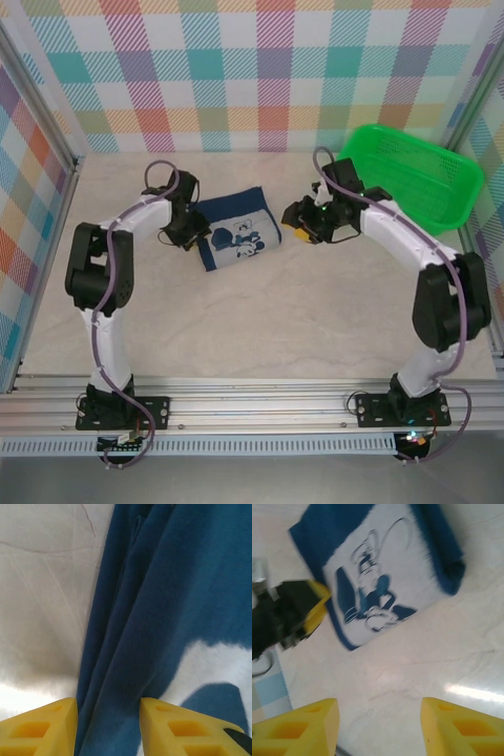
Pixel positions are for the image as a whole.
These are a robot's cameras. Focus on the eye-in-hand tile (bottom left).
Query: Is it an upward or downward move in the gripper's image to point at the blue t-shirt at pixel (172,598)?
Result: up
Query: What's the depth of the blue t-shirt at pixel (172,598) in this frame, in centimetres? No need to be exact.
Result: 8
Query: Is the gripper currently to the right of the blue t-shirt at pixel (172,598), so that it must move left? Answer yes or no.
Result: no
